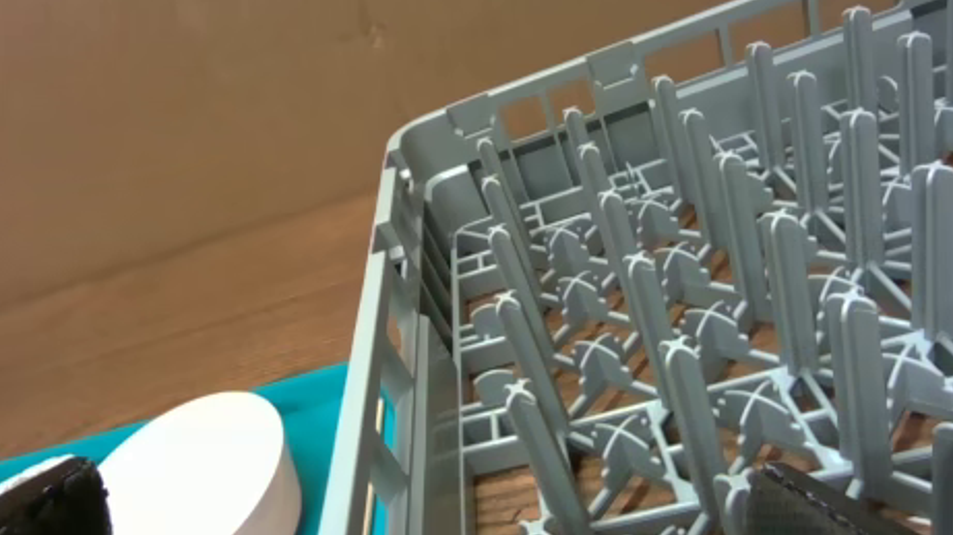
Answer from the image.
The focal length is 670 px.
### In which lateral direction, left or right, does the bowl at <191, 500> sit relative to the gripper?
Left.

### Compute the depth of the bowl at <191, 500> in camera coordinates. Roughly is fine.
30 cm.

